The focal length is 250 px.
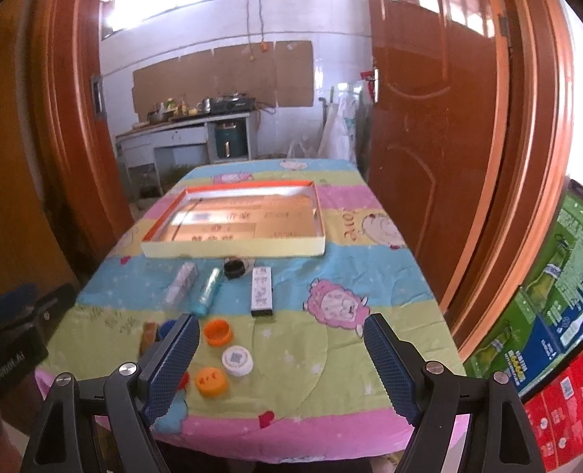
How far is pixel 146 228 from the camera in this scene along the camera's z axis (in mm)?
453

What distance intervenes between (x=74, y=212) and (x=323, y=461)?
503 millimetres

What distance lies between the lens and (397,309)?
278 mm

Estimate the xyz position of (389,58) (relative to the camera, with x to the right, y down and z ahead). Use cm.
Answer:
(41.1, -74.5, 78.9)

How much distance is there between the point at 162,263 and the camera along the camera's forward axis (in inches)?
14.25

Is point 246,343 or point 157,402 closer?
point 157,402

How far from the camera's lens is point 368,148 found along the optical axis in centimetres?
170.8

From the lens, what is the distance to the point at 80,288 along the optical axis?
1.040 feet

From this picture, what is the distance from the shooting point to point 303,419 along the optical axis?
0.174 metres

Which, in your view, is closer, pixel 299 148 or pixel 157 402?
pixel 157 402

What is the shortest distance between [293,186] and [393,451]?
0.505 metres

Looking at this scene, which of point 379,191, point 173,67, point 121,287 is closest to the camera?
point 121,287

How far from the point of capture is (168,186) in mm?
1988

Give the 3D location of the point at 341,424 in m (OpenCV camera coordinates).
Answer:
(0.045, 0.161, 0.167)

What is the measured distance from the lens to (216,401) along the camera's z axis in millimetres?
186

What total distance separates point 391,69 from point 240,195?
0.833 meters

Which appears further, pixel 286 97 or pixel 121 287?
pixel 286 97

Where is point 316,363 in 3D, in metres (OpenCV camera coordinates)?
(0.026, 0.125, 0.224)

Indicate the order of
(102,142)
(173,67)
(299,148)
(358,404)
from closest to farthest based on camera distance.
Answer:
(358,404) → (102,142) → (299,148) → (173,67)

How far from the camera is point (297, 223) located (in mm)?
439

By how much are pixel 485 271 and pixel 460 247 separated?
10.0 cm

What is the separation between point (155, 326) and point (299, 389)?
0.175 meters

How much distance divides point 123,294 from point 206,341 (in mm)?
165
